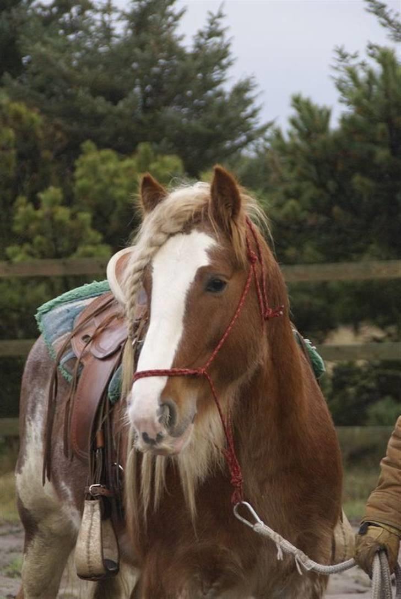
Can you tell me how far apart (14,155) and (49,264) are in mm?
2512

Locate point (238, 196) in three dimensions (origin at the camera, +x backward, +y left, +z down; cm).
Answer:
(-586, -11, -30)

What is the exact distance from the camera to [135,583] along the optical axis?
306 inches

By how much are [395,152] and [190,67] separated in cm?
430

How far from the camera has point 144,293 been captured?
5757 mm

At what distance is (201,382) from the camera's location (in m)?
5.47

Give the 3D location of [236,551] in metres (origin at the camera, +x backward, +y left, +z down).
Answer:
(-6.05, -0.11, 0.76)

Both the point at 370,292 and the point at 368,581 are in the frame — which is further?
the point at 370,292

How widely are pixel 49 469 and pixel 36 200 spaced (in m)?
9.80

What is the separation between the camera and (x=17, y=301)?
1543cm

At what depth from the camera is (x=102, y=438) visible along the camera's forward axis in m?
6.85

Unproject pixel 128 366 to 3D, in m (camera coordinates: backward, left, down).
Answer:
(-6.12, 0.22, 0.20)

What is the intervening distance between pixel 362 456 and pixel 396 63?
9.86 feet

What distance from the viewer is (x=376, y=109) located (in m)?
14.9

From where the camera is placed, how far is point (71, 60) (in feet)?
64.1

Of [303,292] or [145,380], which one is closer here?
[145,380]

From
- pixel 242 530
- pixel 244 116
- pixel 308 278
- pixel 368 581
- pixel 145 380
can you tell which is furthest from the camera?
pixel 244 116

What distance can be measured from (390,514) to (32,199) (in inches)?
475

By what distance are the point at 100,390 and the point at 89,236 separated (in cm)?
847

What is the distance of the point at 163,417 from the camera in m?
5.06

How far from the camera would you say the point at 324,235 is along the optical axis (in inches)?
611

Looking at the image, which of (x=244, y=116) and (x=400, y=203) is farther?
(x=244, y=116)

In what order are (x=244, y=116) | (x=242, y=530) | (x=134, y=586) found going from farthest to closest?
(x=244, y=116) > (x=134, y=586) > (x=242, y=530)
